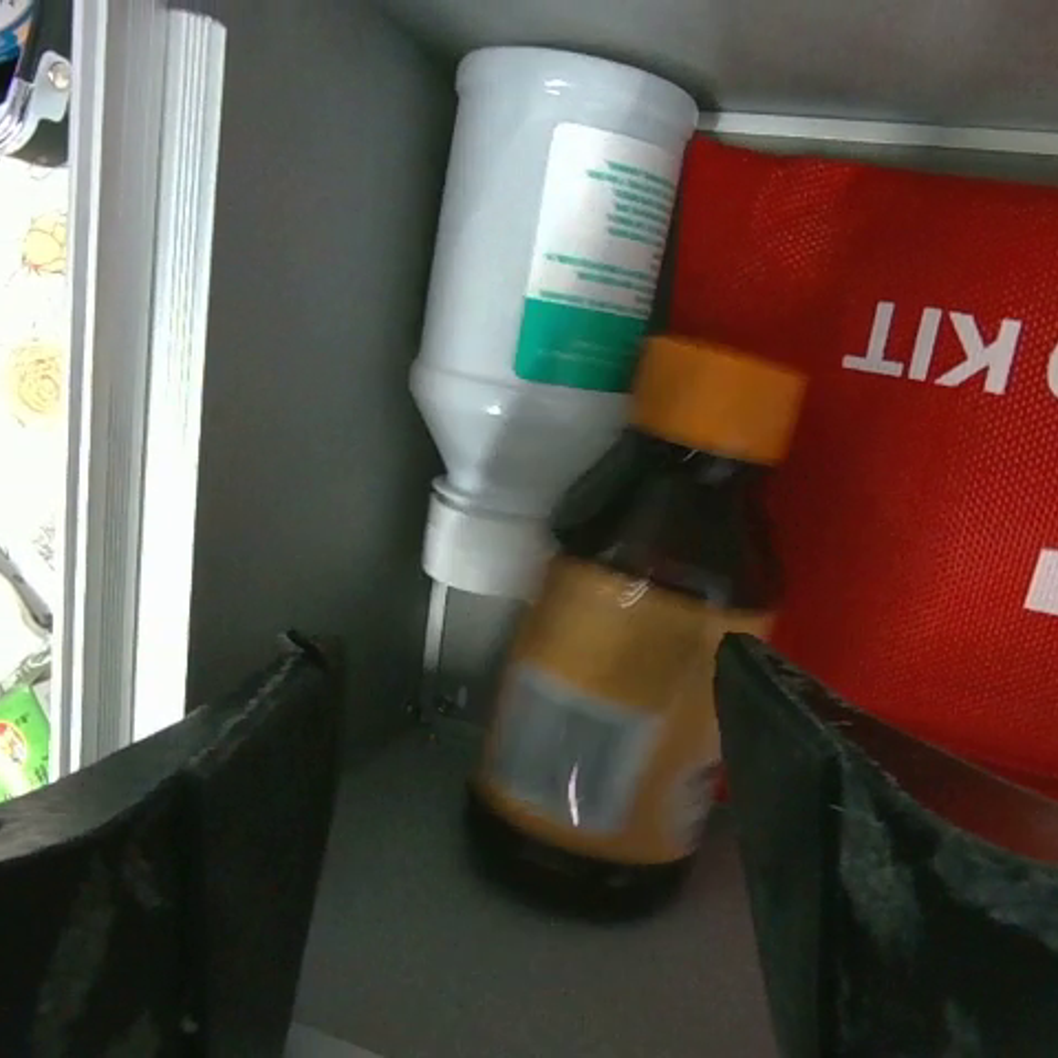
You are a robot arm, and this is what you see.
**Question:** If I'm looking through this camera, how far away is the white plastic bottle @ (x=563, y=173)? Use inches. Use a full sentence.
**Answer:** The camera's distance to the white plastic bottle @ (x=563, y=173) comes out to 6.5 inches.

